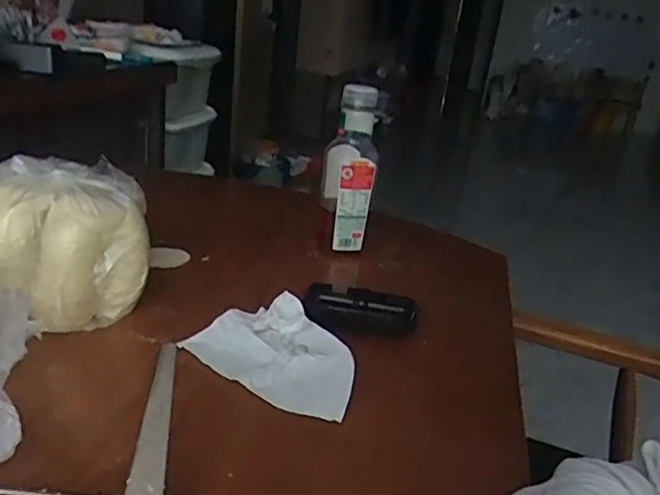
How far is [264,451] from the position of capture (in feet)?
1.34

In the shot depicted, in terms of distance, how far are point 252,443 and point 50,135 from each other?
969 mm

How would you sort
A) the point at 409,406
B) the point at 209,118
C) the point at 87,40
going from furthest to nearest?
the point at 209,118
the point at 87,40
the point at 409,406

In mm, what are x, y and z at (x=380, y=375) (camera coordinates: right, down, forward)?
(41, 105, 489)

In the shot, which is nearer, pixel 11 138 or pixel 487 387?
pixel 487 387

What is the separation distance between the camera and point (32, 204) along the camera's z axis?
497mm

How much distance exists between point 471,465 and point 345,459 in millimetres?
89

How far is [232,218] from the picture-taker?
2.658 ft

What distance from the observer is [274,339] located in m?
0.53

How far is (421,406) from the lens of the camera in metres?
0.47

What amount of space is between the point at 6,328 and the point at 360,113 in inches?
17.79

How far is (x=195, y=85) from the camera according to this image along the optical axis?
171.9 centimetres

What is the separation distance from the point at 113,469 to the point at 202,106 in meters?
1.53

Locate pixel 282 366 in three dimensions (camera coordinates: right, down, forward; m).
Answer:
(-0.040, 0.100, 0.499)

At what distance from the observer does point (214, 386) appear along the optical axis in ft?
1.54

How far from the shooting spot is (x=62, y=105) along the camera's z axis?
1171 millimetres

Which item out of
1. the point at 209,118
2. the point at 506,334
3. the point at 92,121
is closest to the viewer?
the point at 506,334

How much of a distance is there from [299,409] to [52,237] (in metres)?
0.25

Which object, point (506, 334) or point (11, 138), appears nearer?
point (506, 334)

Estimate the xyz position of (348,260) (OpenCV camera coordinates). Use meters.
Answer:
(0.024, 0.016, 0.747)

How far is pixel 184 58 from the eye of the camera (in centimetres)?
166.2

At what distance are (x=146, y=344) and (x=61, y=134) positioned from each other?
82.2cm

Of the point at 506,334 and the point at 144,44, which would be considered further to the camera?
the point at 144,44
